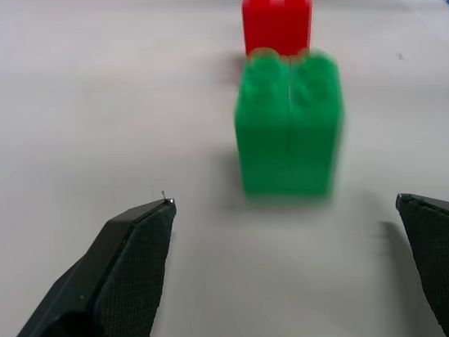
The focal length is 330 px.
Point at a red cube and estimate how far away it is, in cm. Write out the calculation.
Position in the image: (277, 23)
Endpoints: (243, 25), (310, 25)
Apparent size = 310 - 243 = 67 px
Actual size ~ 3.0 cm
Distance = focal length * actual size / apparent size = 330 * 3.0 / 67 = 14.8 cm
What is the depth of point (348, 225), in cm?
10.2
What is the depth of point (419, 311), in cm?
8.3
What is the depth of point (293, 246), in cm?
9.8
